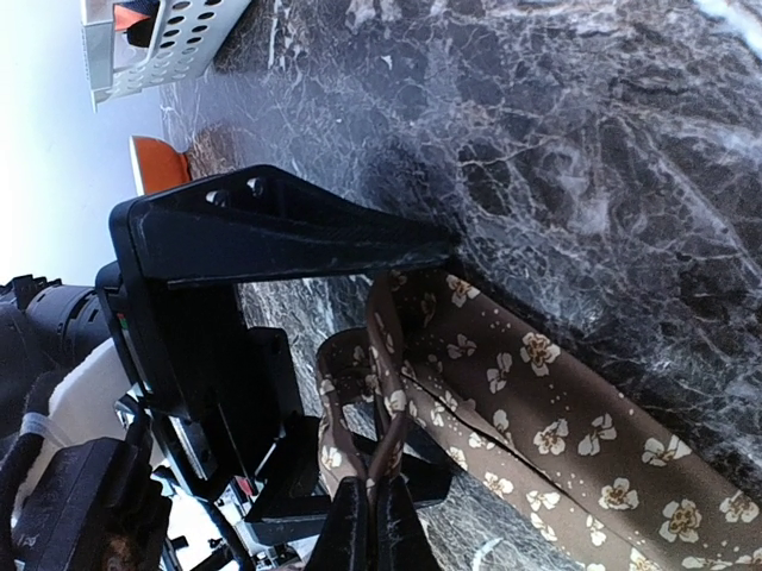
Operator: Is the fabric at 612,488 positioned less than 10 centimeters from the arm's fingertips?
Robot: yes
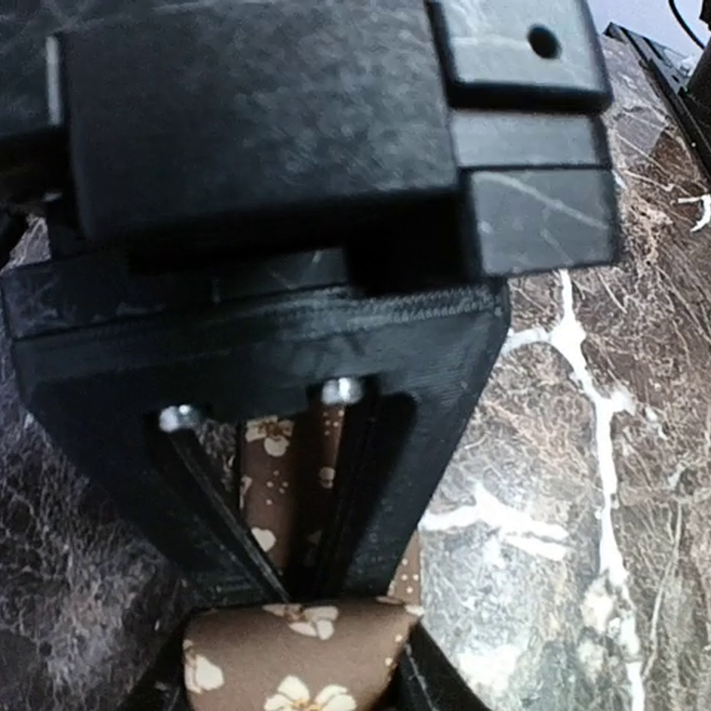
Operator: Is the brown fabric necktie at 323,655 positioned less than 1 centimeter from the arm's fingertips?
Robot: no
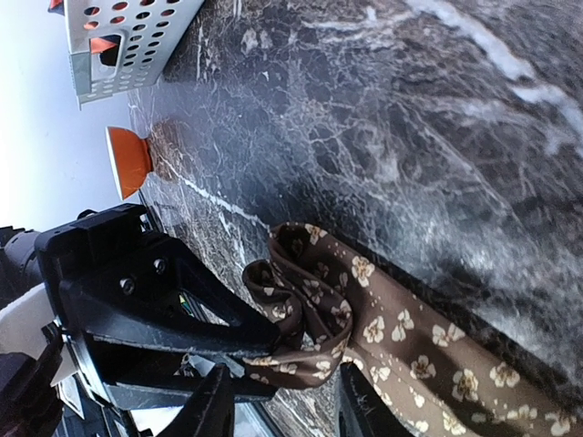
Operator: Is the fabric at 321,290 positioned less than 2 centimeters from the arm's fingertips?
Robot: no
